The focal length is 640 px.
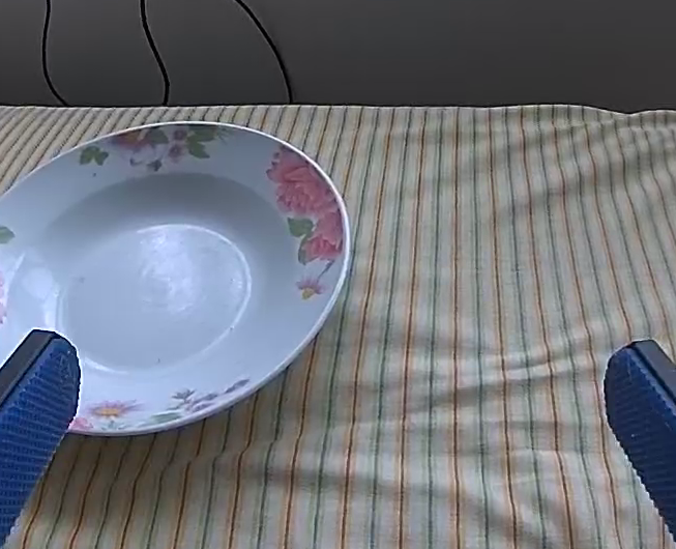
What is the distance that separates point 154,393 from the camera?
227mm

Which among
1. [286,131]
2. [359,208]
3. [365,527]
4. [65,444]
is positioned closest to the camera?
[365,527]

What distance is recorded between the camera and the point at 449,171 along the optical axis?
33.0 cm

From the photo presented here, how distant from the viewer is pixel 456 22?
1.602ft

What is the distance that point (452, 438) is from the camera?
0.746ft

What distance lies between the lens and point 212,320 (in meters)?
0.267

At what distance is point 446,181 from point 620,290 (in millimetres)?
107

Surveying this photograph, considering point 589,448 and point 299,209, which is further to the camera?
point 299,209

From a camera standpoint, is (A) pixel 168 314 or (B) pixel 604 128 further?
(B) pixel 604 128

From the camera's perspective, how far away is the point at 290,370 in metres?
0.253

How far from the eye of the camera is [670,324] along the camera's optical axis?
25.1cm

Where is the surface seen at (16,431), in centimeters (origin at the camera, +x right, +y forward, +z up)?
(-4.8, 8.5, -2.5)

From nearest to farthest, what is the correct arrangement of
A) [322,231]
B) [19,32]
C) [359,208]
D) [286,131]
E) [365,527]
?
1. [365,527]
2. [322,231]
3. [359,208]
4. [286,131]
5. [19,32]

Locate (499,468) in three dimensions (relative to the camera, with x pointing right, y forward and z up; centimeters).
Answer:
(5.7, 21.6, -7.1)

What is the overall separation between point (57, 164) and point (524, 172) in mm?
244

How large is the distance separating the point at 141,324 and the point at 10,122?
220 millimetres

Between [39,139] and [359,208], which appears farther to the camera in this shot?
[39,139]

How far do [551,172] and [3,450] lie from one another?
29.8 cm

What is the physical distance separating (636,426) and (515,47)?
18.37 inches

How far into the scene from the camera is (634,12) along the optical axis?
457 millimetres

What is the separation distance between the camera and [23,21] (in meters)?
0.516

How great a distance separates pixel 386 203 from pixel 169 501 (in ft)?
0.586

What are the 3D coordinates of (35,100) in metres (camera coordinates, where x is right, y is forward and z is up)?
(-0.312, 0.584, 0.168)
